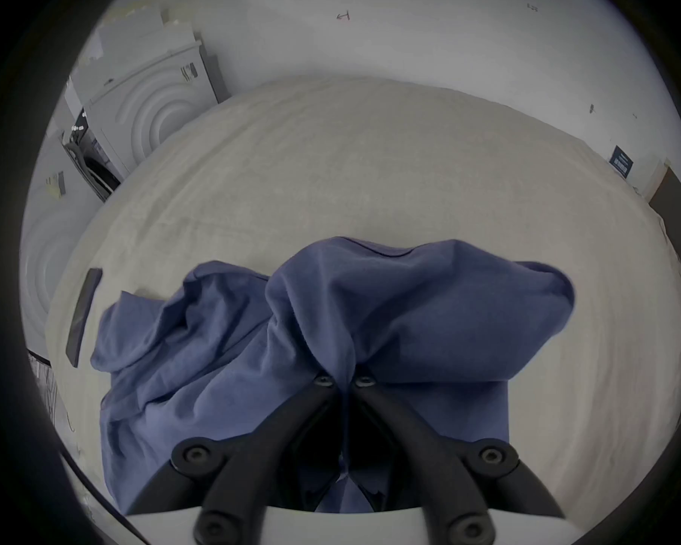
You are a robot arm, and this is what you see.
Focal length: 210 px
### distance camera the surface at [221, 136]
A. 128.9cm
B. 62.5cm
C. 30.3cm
C

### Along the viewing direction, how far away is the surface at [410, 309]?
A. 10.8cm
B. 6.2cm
A

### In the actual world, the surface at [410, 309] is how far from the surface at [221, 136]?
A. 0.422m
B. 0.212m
A

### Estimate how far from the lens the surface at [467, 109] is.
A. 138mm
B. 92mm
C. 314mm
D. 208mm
C

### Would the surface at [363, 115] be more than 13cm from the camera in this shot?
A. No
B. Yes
B

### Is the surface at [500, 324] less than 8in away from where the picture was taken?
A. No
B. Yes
B

